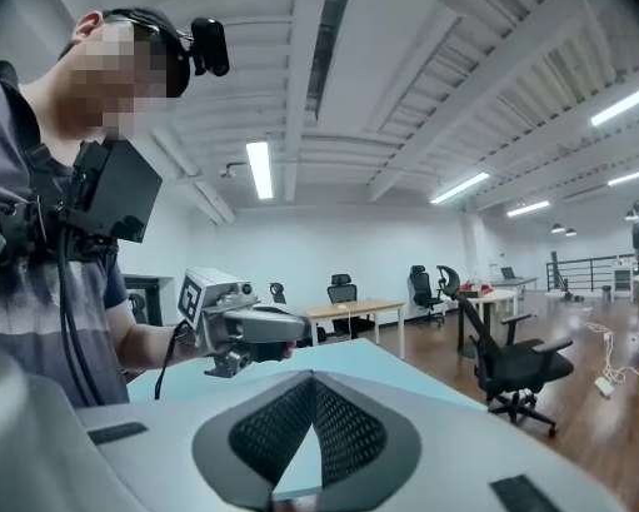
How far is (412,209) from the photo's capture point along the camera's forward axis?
4.021 metres

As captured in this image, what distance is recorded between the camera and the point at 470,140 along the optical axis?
2.209 metres

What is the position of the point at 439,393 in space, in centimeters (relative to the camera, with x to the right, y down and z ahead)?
(37.4, 41.2, 43.5)

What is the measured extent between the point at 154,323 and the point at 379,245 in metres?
4.116

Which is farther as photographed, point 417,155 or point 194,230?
point 194,230

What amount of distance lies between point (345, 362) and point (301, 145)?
2607mm

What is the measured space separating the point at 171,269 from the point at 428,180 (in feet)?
16.066

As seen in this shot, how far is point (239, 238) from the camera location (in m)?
3.263

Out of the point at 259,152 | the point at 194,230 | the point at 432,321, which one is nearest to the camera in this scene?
the point at 259,152

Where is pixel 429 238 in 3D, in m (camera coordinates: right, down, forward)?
(2.532, -0.435, 4.028)

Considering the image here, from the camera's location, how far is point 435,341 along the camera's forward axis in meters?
2.497

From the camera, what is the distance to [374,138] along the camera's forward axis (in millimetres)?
2348

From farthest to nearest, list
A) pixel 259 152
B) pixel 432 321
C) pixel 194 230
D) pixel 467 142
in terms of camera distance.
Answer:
pixel 432 321, pixel 194 230, pixel 467 142, pixel 259 152

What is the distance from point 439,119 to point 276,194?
279.8 cm

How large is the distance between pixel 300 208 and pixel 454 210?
3.956 metres

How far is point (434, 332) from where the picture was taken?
2865 millimetres

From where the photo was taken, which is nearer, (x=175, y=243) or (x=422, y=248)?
(x=175, y=243)

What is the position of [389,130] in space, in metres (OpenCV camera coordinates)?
(0.917, -1.654, 2.196)

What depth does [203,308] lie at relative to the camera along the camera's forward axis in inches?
8.27

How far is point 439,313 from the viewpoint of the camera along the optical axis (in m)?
3.752

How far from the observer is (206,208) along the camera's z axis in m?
2.602

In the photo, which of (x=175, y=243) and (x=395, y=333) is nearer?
(x=175, y=243)

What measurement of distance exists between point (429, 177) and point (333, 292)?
2.874m
